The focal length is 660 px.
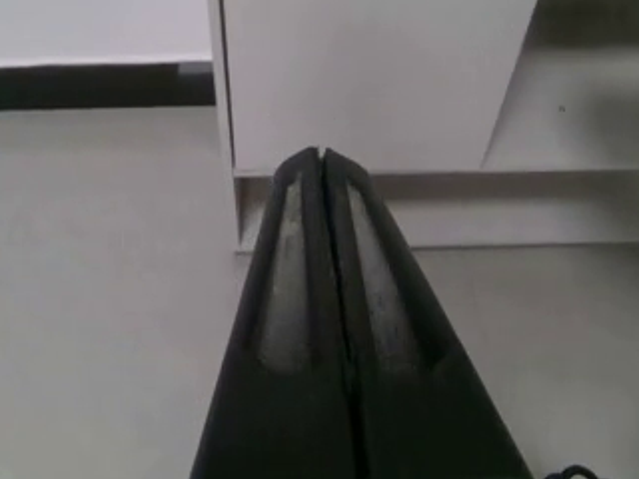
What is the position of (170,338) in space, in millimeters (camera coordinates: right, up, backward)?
(-150, -98, -650)

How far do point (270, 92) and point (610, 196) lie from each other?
17.48 inches

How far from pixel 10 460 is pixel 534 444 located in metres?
0.467

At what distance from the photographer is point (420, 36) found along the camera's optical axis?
0.496 m

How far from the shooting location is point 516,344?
0.675m

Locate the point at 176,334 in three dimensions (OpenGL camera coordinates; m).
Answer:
(-0.144, -0.094, -0.652)

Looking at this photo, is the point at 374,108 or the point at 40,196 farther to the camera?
the point at 40,196

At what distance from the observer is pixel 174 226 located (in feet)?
2.381

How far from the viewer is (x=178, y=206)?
74.0cm

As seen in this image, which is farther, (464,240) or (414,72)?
(464,240)

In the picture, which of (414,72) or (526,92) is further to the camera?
(526,92)

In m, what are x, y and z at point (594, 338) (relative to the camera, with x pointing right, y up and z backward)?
(0.272, -0.098, -0.686)

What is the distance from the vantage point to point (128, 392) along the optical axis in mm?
615

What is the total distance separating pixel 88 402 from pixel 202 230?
8.60 inches

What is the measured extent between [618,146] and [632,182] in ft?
0.510

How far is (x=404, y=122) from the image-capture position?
564 mm

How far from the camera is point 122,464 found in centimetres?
57.8

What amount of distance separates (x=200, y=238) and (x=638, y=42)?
1.713 feet

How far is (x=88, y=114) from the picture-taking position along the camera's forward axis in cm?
81.0

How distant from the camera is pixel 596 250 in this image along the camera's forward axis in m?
0.753

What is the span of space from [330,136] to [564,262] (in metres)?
0.329
